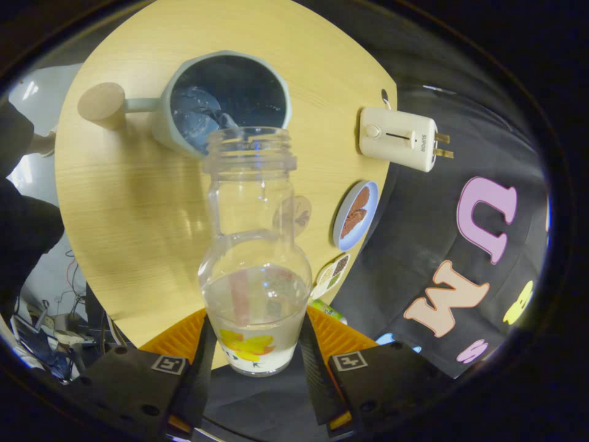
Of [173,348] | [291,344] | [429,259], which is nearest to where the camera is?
[173,348]

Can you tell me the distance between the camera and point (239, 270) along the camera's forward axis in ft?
0.274

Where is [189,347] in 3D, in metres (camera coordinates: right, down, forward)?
(-0.050, 0.075, 0.072)

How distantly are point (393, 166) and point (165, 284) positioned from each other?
850 mm

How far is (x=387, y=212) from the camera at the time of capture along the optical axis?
2.582 feet

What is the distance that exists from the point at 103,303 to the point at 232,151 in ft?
0.995

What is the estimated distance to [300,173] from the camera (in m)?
0.319

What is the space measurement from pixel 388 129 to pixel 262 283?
1.306ft

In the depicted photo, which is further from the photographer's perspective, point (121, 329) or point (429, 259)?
point (429, 259)

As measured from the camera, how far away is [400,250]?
737mm

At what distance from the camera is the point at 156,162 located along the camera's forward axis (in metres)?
0.159

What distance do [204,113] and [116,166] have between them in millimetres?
109

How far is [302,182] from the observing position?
1.092 feet

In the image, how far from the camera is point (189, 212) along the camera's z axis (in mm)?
207

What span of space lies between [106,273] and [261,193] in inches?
9.56

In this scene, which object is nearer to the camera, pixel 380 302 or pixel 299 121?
pixel 299 121

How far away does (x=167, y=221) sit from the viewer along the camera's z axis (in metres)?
0.192

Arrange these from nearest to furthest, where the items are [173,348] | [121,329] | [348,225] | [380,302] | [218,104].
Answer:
1. [173,348]
2. [218,104]
3. [121,329]
4. [348,225]
5. [380,302]

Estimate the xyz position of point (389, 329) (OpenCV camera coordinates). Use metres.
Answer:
(0.458, 0.537, 0.700)

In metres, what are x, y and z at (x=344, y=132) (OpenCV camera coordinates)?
(0.106, -0.198, 0.352)

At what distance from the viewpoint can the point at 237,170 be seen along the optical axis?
75 mm

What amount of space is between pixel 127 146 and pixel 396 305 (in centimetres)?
97.2

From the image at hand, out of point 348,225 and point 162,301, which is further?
point 348,225
